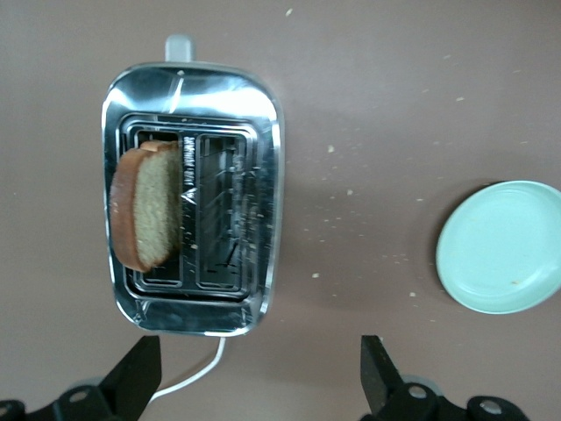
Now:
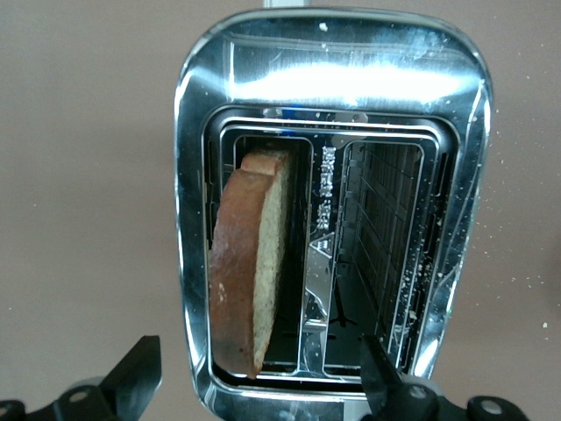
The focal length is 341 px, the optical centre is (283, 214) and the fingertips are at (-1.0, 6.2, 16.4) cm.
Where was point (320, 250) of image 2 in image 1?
[188, 199]
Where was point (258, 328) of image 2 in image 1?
[143, 238]
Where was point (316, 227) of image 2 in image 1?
[184, 184]
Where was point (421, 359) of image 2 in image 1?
[258, 274]
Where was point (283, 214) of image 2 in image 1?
[171, 181]
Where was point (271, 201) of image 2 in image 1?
[153, 165]
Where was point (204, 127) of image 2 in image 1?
[119, 125]
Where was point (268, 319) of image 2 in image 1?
[158, 243]
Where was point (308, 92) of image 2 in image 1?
[174, 106]
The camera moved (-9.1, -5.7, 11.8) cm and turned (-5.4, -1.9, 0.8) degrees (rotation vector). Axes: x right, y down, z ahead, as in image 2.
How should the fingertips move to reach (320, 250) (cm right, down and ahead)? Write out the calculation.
In image 1: (188, 199)
Lens distortion: small
Corrected for the turn = (188, 199) rotated by (5.4, 1.9, -0.8) degrees = (199, 168)
Parallax in x = 199 − 320 = -121 px
Pixels from centre = 199 − 283 = -84 px
Depth = (focal length × move right − pixels from centre × move ahead) / parallax = (341 × (-9.1) − (-84) × 11.8) / (-121) = (-3103.1 − (-991.2)) / (-121) = -2111.9 / (-121) = 17.5 cm
Right of the camera = (x − centre x) × depth / focal length = (320 − 283) × 17.5 / 341 = 1.9 cm
Down from the camera = (y − centre y) × depth / focal length = (250 − 214) × 17.5 / 341 = 1.8 cm
Offset = (right, down, depth) − fingertips = (1.9, 1.8, 17.5) − (-1.0, 6.2, 16.4) = (2.9, -4.4, 1.1) cm
Would closing now pinch that exact spot? no
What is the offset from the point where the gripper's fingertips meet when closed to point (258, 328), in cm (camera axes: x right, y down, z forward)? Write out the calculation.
In image 1: (143, 238)
Lens distortion: small
Corrected for the turn = (143, 238) rotated by (5.4, 1.9, -0.8) degrees = (156, 208)
Parallax in y = 208 − 328 = -120 px
Pixels from centre = 208 − 214 = -6 px
Depth = (focal length × move down − pixels from centre × move ahead) / parallax = (341 × (-5.7) − (-6) × 11.8) / (-120) = (-1943.7 − (-70.8)) / (-120) = -1872.9 / (-120) = 15.6 cm
Right of the camera = (x − centre x) × depth / focal length = (258 − 283) × 15.6 / 341 = -1.1 cm
Down from the camera = (y − centre y) × depth / focal length = (328 − 214) × 15.6 / 341 = 5.2 cm
Offset = (right, down, depth) − fingertips = (-1.1, 5.2, 15.6) − (-1.0, 6.2, 16.4) = (-0.1, -1.0, -0.8) cm
Would closing now pinch that exact spot? maybe
